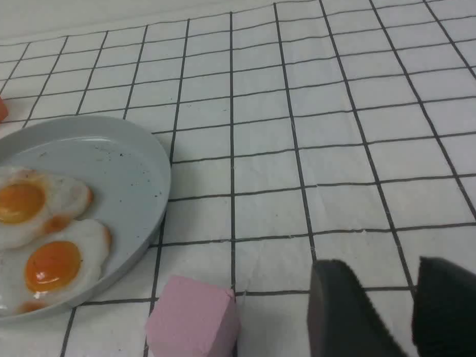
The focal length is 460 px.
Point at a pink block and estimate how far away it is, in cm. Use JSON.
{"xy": [192, 325], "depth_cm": 21.6}
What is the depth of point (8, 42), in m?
0.566
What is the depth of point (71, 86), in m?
0.465
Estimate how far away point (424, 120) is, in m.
0.339
